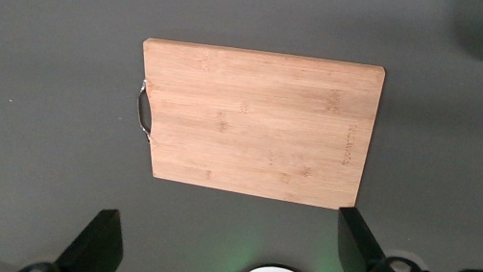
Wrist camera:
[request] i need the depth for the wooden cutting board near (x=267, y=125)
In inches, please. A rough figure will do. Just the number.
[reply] 21
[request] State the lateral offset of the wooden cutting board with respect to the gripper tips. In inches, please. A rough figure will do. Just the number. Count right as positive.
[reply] 1
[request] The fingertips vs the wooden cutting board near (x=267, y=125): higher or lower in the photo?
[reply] lower
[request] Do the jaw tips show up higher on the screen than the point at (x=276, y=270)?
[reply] yes
